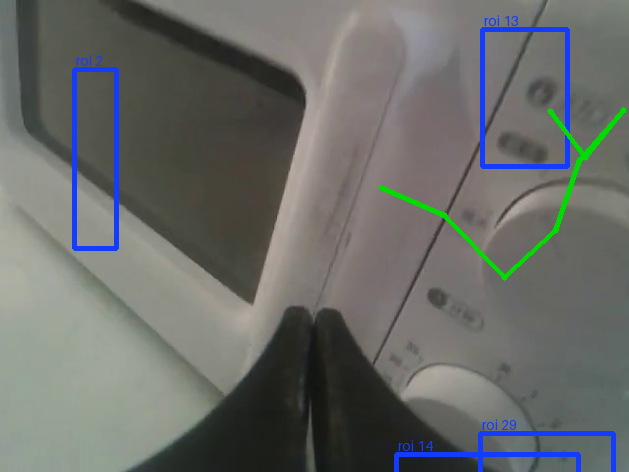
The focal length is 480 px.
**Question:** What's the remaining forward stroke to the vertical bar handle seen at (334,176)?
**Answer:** approximately 44 mm

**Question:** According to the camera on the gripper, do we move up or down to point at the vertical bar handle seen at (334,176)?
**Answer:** up

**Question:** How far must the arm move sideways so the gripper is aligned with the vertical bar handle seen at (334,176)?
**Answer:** 8 mm to the right

